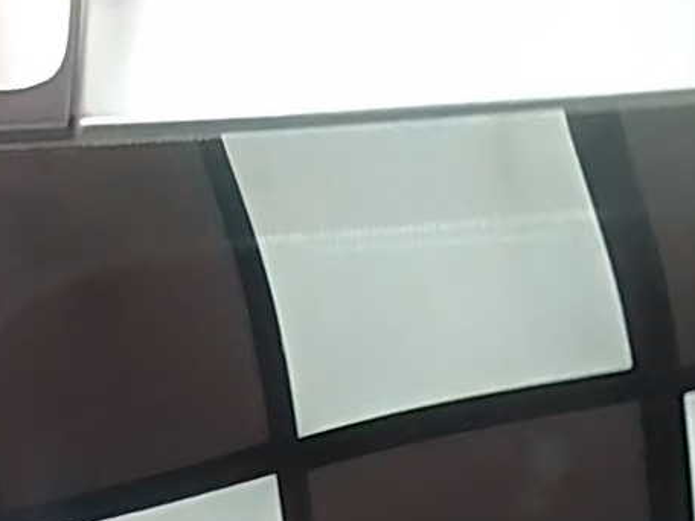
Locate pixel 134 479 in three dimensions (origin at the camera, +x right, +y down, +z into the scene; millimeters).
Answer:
(-205, 210, 808)

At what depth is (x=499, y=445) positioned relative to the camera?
3.826ft

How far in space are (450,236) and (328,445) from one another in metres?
0.523

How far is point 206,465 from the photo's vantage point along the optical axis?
0.821 meters

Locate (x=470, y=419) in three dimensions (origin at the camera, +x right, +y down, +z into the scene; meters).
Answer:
(0.114, 0.153, 0.847)

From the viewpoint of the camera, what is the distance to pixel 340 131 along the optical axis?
0.381 m

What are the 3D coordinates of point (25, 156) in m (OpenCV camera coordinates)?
(-0.143, -0.047, 0.376)

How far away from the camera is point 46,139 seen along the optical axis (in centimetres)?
37.2

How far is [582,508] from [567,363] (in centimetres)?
42.8

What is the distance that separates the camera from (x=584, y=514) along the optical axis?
114.4 cm

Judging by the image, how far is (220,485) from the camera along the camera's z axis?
836 mm

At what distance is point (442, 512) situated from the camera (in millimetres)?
1187

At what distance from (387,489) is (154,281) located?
67.4cm

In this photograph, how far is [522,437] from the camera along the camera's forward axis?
1.160 meters

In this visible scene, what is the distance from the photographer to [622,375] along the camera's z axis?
0.808 metres

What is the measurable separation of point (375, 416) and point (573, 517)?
445mm

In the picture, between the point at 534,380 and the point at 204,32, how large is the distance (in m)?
0.512

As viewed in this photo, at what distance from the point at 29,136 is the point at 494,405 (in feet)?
1.867
